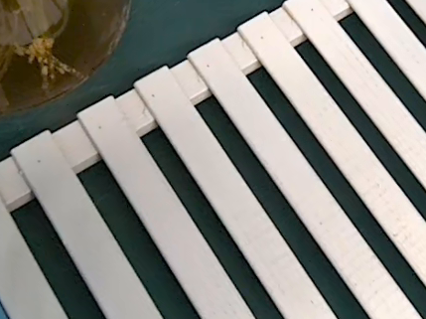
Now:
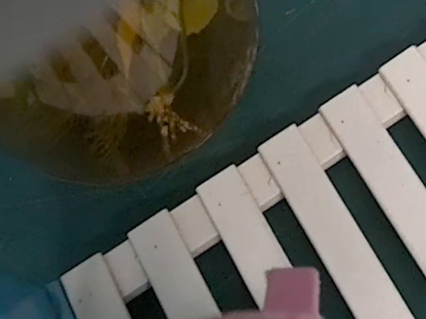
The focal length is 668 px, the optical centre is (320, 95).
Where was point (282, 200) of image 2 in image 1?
[156, 127]
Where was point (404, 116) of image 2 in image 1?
[259, 66]
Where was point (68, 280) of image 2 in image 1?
out of view
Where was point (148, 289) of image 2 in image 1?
[31, 199]
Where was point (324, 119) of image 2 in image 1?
[192, 64]
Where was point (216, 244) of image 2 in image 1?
[97, 162]
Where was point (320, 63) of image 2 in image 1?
[185, 25]
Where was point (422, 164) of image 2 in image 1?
[274, 102]
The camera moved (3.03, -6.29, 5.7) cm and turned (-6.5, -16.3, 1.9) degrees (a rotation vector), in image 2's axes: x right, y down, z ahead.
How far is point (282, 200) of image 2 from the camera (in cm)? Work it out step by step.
In image 1: (156, 127)
Lens distortion: small, but non-square pixels can throw off triangulation
Depth by eye ≈ 28.3 cm
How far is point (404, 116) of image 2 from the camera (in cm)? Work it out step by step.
In image 1: (259, 66)
Lens distortion: small
Corrected for the turn = (259, 66) rotated by (6.5, 16.3, -1.9) degrees = (449, -13)
Shift in y = -13 − 116 = -129 px
Pixels from centre = -13 − 95 = -108 px
Depth = (focal length × move down − pixels from centre × move ahead) / shift = (668 × (-6.29) − (-108) × 5.7) / (-129) = (-4201.72 − (-615.6)) / (-129) = -3586.12 / (-129) = 27.8 cm
